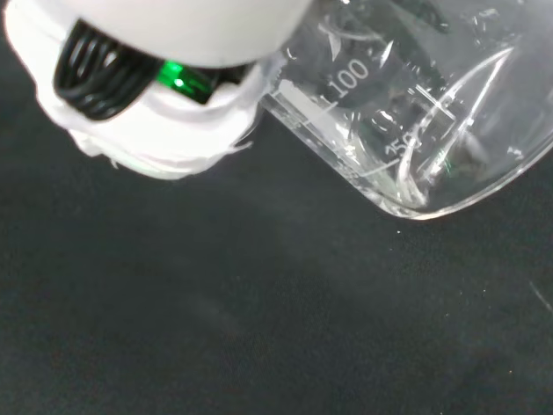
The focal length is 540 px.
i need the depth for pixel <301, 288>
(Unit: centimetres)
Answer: I'd estimate 22.3 cm.
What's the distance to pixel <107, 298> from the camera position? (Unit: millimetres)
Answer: It's 220 mm away.
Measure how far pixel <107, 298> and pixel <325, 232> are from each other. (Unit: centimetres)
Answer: 9.5 cm
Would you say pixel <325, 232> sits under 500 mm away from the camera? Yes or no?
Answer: yes
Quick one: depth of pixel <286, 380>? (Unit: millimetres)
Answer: Roughly 209 mm.
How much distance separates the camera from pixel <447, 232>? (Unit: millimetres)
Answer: 235 mm.
